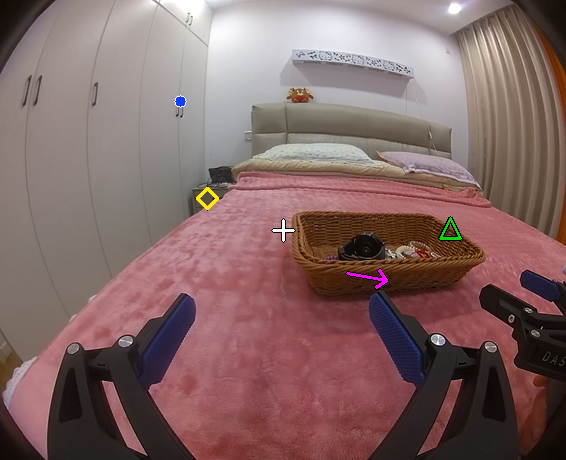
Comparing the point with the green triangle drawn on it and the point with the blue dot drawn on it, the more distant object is the point with the blue dot drawn on it.
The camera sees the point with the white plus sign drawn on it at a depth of 0.470 m.
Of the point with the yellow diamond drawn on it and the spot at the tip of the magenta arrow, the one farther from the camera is the point with the yellow diamond drawn on it.
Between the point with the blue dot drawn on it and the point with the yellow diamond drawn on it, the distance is 0.851 m.
